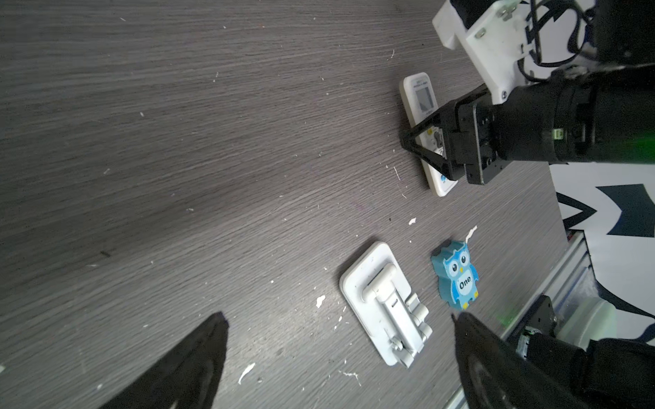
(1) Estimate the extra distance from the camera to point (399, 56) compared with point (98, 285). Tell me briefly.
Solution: 4.7 inches behind.
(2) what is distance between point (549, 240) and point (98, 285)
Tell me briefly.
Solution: 24.3 inches or so.
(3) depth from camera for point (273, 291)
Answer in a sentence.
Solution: The camera is 8.1 inches from point (273, 291).
